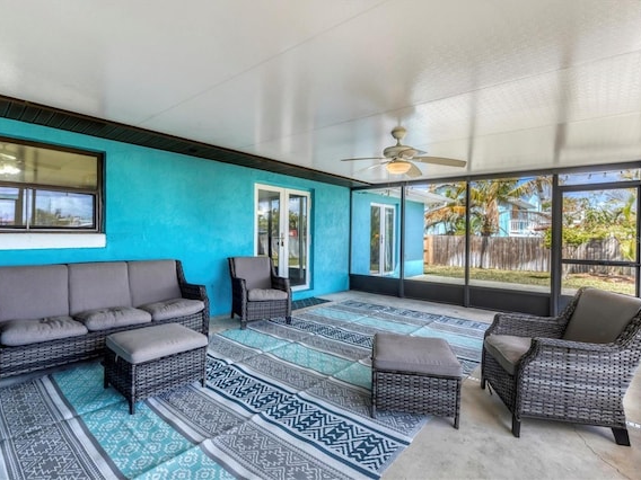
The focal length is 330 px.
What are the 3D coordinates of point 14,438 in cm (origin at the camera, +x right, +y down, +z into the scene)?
(-189, 123, 201)

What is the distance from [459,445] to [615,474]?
789 millimetres

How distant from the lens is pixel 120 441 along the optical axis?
2.03 m

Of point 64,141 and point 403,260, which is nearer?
point 64,141

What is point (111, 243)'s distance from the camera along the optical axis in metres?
4.00

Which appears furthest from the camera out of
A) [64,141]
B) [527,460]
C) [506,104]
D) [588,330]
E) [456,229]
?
[456,229]

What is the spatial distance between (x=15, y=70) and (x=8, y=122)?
1104 mm

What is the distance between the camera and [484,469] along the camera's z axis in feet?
6.18

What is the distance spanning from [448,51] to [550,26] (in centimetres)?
54

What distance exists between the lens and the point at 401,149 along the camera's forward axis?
11.5ft

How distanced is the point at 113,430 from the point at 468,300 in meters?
5.72

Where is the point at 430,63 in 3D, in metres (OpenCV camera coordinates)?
(0.77, -1.23, 2.34)

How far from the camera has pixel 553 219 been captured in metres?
5.42

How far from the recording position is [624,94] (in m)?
2.73

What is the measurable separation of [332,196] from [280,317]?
10.6 ft

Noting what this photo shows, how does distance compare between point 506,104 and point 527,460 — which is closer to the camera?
point 527,460

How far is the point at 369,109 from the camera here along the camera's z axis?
3196 mm

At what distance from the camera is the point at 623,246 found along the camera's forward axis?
495 centimetres

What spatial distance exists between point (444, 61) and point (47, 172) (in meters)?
4.07

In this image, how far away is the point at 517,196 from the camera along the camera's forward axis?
20.0ft

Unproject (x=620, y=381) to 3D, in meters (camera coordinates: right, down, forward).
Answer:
(1.88, 0.89, 2.13)

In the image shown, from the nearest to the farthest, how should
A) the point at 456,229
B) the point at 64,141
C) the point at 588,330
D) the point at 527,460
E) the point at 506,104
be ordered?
the point at 527,460
the point at 588,330
the point at 506,104
the point at 64,141
the point at 456,229

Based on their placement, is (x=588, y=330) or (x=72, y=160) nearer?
(x=588, y=330)
